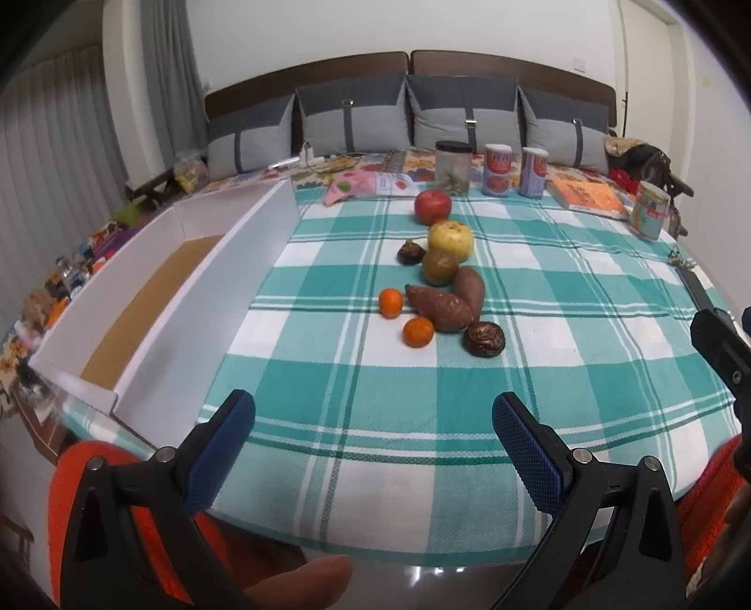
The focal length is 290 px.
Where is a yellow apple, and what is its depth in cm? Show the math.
Location: (450, 240)
Opposite edges: (429, 228), (474, 249)
Span in pixels = √((474 - 429)² + (249 - 228)²) = 50 px
Actual span ≈ 6.8 cm
Depth = focal length × actual span / span in pixels = 290 × 6.8 / 50 = 39.4 cm
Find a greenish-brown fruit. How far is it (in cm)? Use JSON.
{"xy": [439, 267], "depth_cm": 34.5}
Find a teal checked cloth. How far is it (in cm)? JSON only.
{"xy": [540, 329], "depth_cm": 29.5}
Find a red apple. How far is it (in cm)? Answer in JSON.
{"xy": [432, 206], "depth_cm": 46.2}
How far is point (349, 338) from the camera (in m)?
0.317
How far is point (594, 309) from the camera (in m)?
0.305
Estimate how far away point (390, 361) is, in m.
0.289
